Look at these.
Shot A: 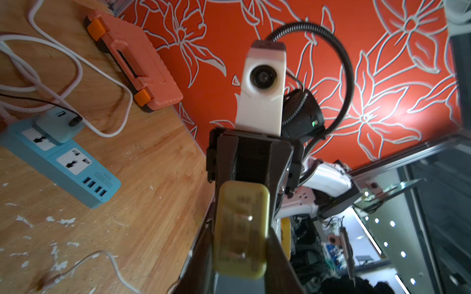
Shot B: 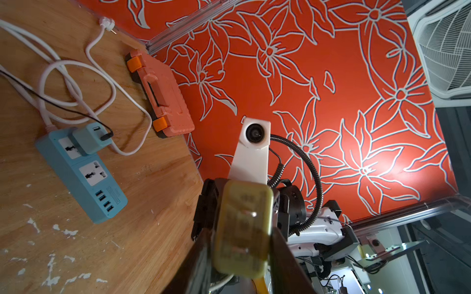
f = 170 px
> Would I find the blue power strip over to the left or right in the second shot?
left
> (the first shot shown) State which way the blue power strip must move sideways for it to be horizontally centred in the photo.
right
